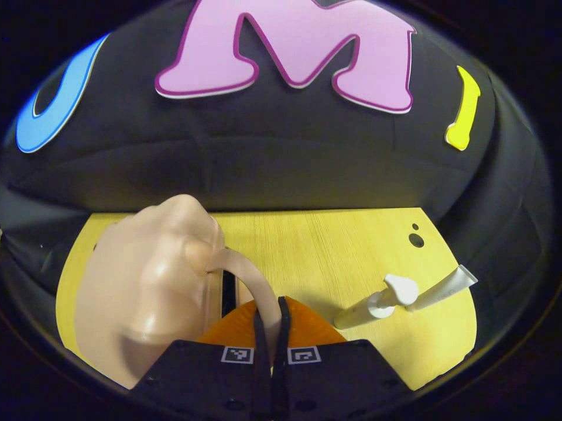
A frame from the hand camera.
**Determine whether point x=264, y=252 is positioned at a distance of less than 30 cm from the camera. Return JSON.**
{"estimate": false}

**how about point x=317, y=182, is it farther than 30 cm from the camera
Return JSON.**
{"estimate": true}

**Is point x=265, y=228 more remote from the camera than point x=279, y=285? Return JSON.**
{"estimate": true}

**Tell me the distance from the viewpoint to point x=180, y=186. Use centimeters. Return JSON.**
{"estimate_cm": 30.5}

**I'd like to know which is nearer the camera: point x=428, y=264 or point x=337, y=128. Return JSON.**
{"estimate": "point x=337, y=128"}

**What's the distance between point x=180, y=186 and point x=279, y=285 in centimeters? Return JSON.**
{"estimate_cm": 27.3}

